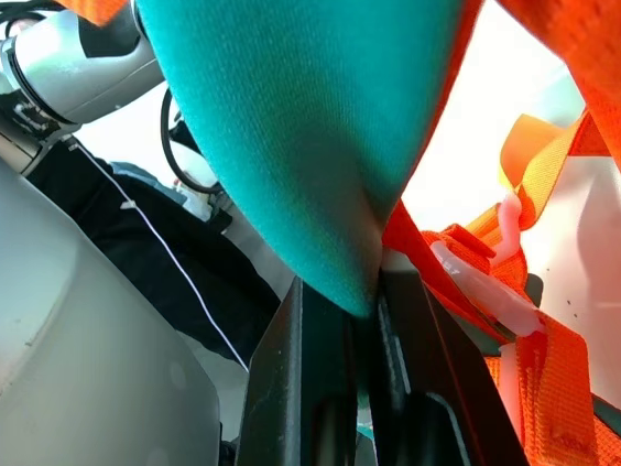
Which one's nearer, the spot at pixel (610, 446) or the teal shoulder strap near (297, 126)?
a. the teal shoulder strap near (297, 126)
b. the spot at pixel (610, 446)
a. the teal shoulder strap near (297, 126)
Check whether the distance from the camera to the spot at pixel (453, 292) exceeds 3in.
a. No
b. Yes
b. Yes
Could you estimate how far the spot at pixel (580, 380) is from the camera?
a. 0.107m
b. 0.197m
a. 0.107m
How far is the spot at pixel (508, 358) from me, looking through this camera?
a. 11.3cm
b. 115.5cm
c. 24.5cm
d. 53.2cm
a. 11.3cm
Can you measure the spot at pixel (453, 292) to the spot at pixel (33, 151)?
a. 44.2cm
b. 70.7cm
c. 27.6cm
c. 27.6cm
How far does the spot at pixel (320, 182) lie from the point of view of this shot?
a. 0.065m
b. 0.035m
a. 0.065m
